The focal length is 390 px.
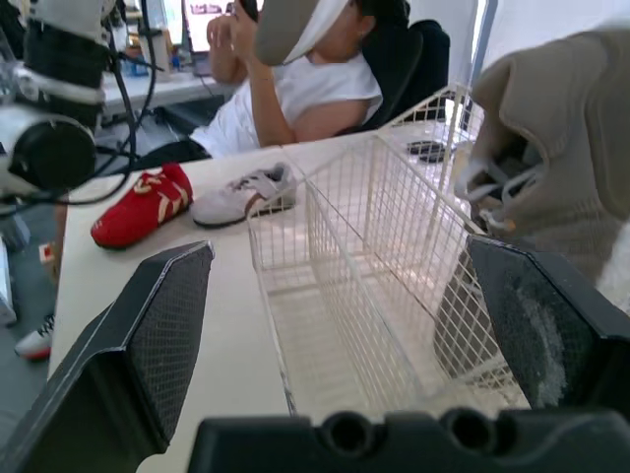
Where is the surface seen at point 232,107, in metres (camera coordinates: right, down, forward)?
(-0.255, -0.394, 1.154)

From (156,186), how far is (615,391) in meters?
0.565

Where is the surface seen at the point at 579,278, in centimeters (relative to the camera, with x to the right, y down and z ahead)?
(4.7, 0.7, 6.8)

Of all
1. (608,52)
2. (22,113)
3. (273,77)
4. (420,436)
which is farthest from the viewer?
(273,77)

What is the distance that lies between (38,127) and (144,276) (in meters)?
0.308

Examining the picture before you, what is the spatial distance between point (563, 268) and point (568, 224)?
15.2 cm

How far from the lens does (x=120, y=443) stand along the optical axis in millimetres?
62

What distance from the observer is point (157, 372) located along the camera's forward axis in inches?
2.62

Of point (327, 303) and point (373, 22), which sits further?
point (373, 22)

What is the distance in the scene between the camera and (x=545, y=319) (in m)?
0.068

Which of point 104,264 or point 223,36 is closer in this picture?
point 104,264

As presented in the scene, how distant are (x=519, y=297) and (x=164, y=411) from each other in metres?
0.071

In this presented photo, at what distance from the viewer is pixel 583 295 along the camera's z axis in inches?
2.53

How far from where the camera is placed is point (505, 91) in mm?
195

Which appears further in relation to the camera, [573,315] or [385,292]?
[385,292]

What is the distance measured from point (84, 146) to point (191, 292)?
30.9 cm

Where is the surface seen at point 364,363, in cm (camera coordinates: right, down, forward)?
(4.6, 12.1, 37.0)

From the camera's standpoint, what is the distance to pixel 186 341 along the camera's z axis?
0.265 feet

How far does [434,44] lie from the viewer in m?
0.950

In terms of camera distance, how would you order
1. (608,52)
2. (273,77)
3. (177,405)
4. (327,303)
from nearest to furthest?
(177,405)
(608,52)
(327,303)
(273,77)

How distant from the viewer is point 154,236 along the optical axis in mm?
543

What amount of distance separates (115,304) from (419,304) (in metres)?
0.404

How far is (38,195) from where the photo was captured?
327 millimetres
